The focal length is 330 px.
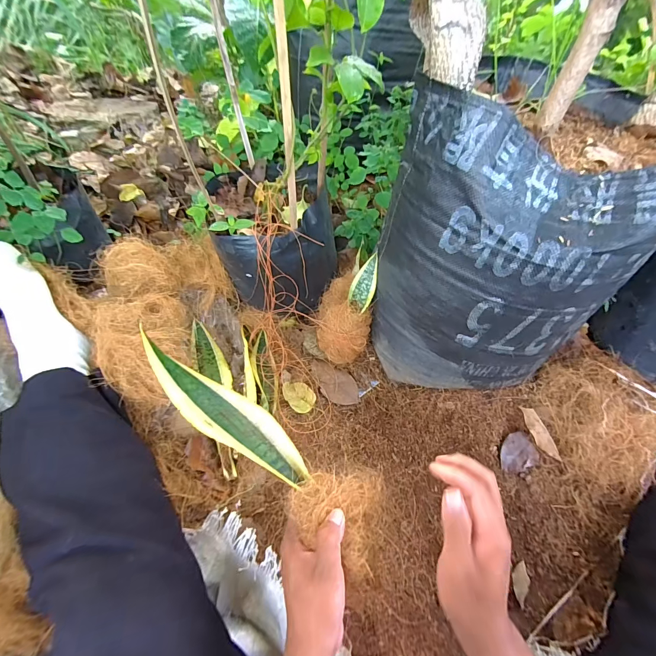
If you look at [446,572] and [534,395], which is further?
[534,395]

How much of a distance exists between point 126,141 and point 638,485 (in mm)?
1340

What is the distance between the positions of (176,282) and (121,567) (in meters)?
0.445

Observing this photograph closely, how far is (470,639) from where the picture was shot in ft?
0.920

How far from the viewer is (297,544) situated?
340 millimetres

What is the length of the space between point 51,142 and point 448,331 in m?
1.103

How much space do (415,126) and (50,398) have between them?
642 millimetres

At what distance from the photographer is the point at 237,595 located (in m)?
0.442

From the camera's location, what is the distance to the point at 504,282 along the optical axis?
0.417m

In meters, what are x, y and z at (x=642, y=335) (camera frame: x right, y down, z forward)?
(0.543, 0.014, 0.577)

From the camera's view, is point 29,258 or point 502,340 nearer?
point 502,340

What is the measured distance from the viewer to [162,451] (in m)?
0.517

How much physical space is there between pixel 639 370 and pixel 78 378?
95.4 cm

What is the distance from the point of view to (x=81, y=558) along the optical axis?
0.361m

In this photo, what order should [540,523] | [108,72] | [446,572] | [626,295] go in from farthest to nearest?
[108,72] > [626,295] > [540,523] > [446,572]

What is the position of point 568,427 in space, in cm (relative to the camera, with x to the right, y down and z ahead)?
(39.2, 16.2, 54.7)

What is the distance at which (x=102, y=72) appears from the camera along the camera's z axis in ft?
3.800

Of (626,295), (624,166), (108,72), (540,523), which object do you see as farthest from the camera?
(108,72)

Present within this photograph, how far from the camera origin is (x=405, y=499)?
0.540 metres

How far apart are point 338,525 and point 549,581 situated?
38.1 centimetres

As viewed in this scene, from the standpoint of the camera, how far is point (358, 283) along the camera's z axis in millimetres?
596

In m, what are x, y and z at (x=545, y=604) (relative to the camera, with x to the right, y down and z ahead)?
(0.304, 0.387, 0.467)
